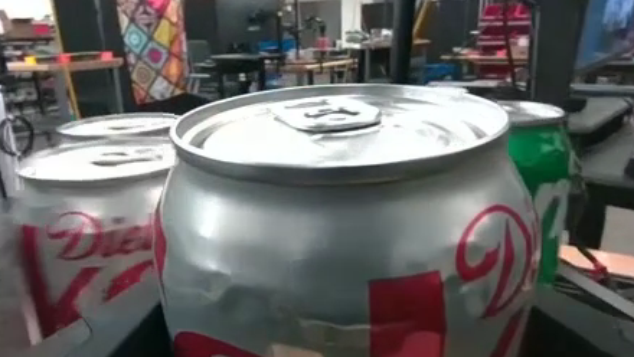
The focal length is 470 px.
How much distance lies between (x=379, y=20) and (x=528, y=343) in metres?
5.813

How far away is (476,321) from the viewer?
0.207 feet

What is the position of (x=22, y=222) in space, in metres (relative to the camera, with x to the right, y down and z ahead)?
(-0.080, 0.012, 0.122)

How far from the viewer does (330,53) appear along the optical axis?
16.346ft

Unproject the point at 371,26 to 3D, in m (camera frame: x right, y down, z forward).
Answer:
(0.615, -1.755, 5.521)

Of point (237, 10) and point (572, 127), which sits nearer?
point (572, 127)

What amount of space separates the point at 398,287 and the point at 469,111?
0.113ft

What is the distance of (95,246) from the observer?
0.121m

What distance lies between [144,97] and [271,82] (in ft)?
5.444

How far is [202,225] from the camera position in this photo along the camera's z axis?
2.50 inches

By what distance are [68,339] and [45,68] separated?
146.77 inches

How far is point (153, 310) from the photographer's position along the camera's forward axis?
0.251 feet

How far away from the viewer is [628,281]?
0.545 meters

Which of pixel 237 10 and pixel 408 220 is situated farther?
pixel 237 10

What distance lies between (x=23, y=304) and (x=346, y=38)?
534.7 centimetres

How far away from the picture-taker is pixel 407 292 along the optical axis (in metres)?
0.058

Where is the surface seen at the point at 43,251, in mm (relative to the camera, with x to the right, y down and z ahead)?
(-74, 20, 121)

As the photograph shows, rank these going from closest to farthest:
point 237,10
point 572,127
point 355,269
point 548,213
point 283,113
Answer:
1. point 355,269
2. point 283,113
3. point 548,213
4. point 572,127
5. point 237,10

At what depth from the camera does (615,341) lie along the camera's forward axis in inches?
2.70

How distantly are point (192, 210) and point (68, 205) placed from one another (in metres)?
0.074

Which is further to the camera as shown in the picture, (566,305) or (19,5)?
(19,5)

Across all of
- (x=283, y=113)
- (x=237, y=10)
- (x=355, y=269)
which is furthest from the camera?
(x=237, y=10)

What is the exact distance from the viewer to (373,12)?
5.481 m
